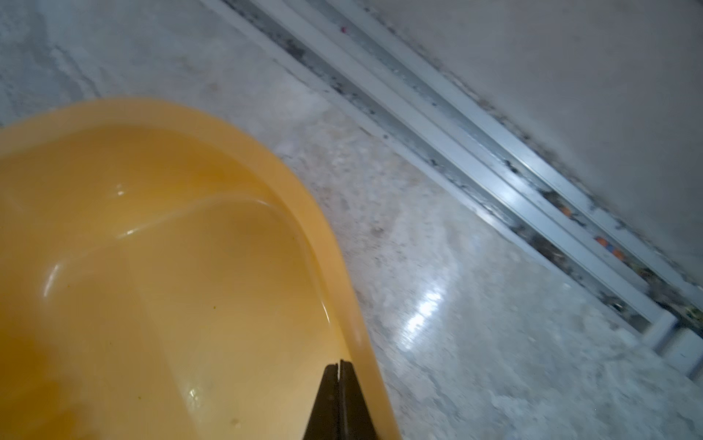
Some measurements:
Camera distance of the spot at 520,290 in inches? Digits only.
5.2
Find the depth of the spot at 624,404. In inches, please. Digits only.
5.5
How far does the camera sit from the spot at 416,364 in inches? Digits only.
5.3
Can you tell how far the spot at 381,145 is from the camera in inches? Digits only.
4.8
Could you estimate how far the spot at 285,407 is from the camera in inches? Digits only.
5.2
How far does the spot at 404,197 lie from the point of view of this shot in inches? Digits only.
4.9
